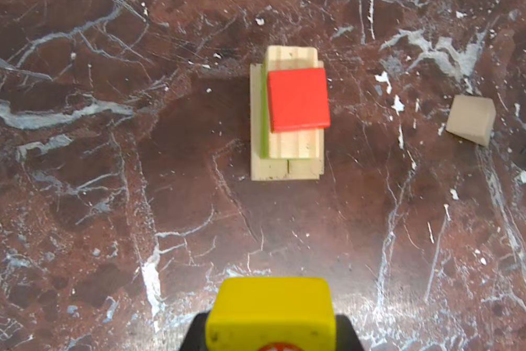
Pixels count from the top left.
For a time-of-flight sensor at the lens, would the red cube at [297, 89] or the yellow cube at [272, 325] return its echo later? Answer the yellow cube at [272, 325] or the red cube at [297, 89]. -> the red cube
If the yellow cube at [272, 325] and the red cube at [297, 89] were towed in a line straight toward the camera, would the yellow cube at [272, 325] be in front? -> yes
